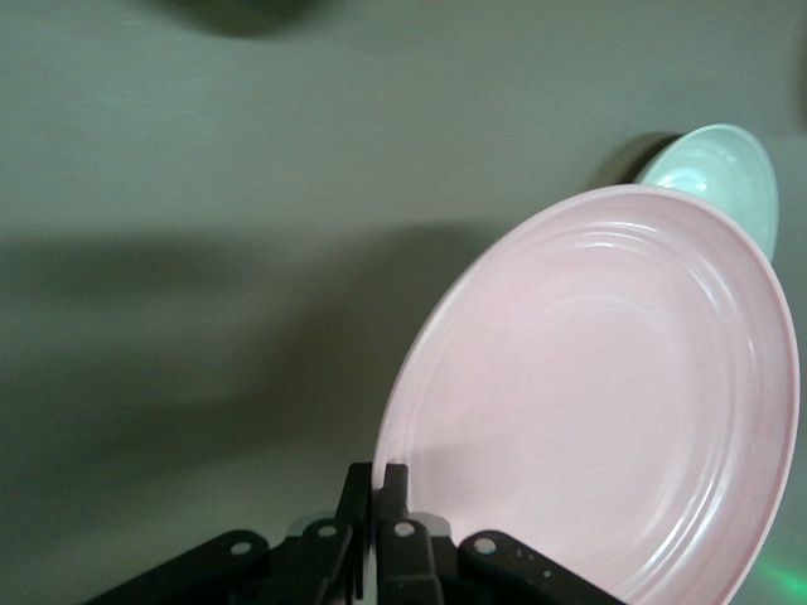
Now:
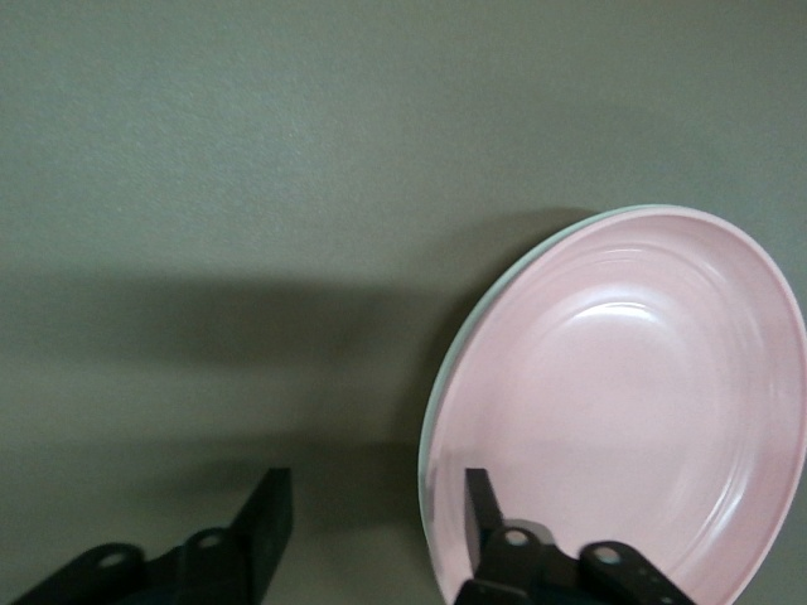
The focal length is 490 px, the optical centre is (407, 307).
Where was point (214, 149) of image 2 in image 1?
[512, 128]
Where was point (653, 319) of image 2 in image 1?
[702, 192]
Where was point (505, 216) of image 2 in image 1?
[633, 144]
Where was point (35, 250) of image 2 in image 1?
[443, 198]
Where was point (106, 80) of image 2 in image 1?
[467, 98]
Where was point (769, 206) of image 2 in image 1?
[751, 115]
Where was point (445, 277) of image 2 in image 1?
[609, 184]
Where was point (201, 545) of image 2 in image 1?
on the gripper
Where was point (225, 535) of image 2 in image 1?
on the gripper
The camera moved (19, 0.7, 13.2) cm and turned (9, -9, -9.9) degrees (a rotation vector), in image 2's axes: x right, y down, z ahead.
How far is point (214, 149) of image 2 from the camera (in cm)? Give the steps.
Match in image 1: (512, 128)
Lens distortion: small
Without the rotation = (512, 128) rotated by (-9, 9, 9.9) degrees = (613, 231)
Parallax in x = 613 - 214 = 399 px
Pixels from centre = 613 - 407 = 206 px
Depth = (focal length · move right - pixels from centre · move ahead) / parallax = (490 · 19 - 206 · 13.2) / 399 = (9310 - 2719.2) / 399 = 6590.8 / 399 = 16.5 cm
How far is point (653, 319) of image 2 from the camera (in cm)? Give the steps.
Match in image 1: (702, 192)
Lens distortion: small
Without the rotation = (702, 192) rotated by (-9, 9, 9.9) degrees = (823, 326)
Parallax in x = 823 - 653 = 170 px
Pixels from centre = 823 - 407 = 416 px
Depth = (focal length · move right - pixels from centre · move ahead) / parallax = (490 · 19 - 416 · 13.2) / 170 = (9310 - 5491.2) / 170 = 3818.8 / 170 = 22.5 cm
